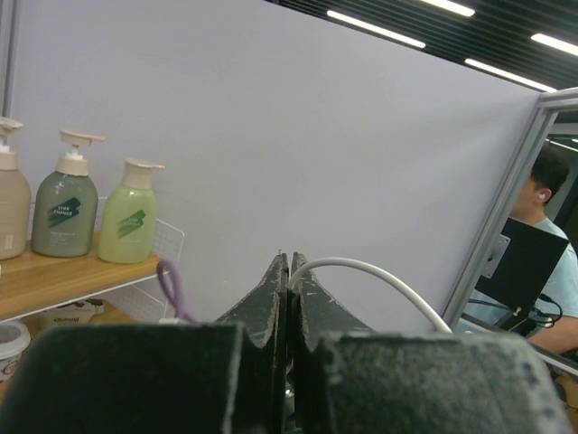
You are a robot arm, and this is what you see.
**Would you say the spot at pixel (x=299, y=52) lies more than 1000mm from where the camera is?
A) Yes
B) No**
B

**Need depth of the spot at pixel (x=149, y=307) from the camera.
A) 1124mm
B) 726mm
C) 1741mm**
B

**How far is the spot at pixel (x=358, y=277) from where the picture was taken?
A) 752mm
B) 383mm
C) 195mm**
A

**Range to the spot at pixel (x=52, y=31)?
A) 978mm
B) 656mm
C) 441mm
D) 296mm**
B

